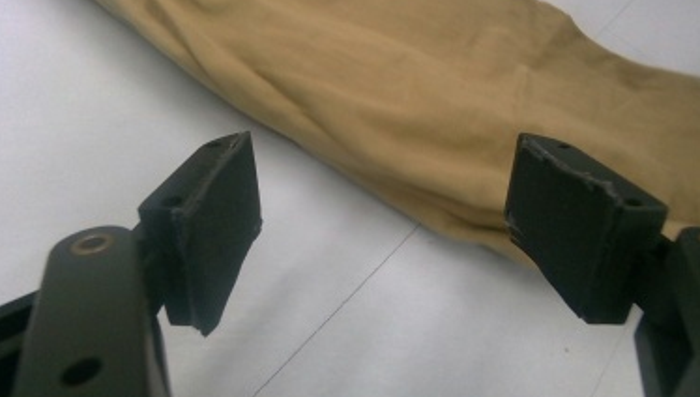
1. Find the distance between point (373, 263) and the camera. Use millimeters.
About 165 mm.
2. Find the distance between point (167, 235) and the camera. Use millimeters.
About 75 mm.
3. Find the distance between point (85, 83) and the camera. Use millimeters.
About 182 mm.
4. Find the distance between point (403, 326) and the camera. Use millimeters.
About 155 mm.
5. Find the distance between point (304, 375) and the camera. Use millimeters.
About 141 mm.
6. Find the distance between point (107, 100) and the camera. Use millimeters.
About 180 mm.
